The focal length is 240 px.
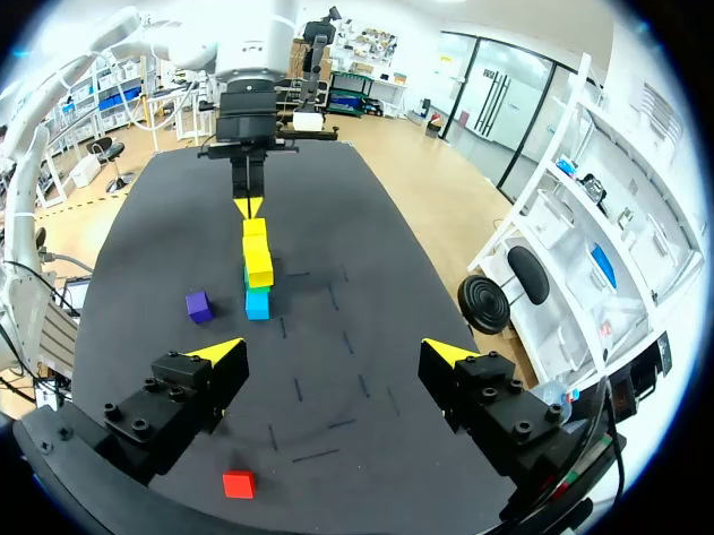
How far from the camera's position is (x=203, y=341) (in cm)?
26.4

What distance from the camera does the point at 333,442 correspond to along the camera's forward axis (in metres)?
0.231

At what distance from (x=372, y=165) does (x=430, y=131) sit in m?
2.177

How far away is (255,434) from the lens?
8.37 inches

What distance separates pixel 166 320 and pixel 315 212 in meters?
0.349

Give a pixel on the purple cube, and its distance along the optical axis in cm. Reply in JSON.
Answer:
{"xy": [198, 307], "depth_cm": 26.3}

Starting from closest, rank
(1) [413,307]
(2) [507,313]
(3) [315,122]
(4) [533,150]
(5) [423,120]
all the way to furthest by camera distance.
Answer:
(1) [413,307] < (2) [507,313] < (3) [315,122] < (4) [533,150] < (5) [423,120]

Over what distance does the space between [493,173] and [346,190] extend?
11.607 feet

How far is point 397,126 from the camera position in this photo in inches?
140.54

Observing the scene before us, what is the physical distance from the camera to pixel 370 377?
11.76 inches

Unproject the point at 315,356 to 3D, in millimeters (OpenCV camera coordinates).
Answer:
(-54, 119, 299)

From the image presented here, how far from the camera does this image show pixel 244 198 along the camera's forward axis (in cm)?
29.1

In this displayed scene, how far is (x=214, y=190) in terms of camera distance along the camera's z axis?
450 millimetres

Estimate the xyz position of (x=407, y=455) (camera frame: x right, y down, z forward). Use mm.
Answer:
(70, 245, 235)

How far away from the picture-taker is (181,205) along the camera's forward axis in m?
0.400

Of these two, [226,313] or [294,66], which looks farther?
[294,66]

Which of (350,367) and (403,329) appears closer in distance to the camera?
(350,367)

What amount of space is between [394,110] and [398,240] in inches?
174.08
